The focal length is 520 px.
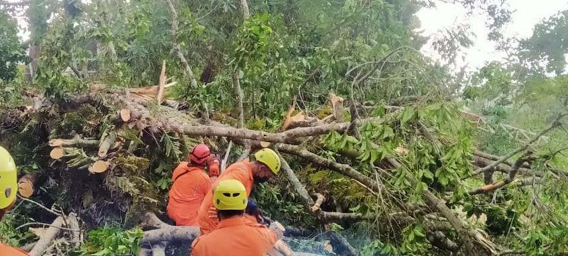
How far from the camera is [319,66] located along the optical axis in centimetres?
583

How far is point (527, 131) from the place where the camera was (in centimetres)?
600

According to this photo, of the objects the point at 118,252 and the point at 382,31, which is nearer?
the point at 118,252

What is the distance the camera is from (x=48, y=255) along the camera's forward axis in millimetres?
3562

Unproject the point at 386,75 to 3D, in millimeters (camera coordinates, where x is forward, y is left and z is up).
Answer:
(4800, -921, 475)

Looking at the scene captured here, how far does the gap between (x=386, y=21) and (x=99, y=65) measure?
397 cm

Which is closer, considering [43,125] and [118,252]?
[118,252]

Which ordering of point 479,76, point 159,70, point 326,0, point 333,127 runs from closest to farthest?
point 333,127 → point 479,76 → point 159,70 → point 326,0

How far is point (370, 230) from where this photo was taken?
4043 millimetres

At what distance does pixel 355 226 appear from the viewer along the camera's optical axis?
4198 millimetres

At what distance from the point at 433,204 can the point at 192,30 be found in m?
3.53

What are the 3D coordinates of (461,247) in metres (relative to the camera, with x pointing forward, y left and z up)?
(4.05, -1.34, -0.91)

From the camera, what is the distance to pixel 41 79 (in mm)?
4781

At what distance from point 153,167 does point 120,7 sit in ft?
7.86

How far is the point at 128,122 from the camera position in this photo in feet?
14.9

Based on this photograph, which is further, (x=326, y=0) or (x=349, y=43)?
(x=326, y=0)

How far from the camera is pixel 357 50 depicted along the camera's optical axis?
5.92 meters

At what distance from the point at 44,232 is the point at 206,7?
436 centimetres

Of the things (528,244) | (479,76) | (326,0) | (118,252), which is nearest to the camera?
(118,252)

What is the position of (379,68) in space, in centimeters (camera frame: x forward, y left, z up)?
(432, -77, 49)

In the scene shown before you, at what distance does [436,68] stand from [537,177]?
1010 mm

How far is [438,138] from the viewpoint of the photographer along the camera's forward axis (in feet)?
14.3

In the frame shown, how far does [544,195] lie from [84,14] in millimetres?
6651
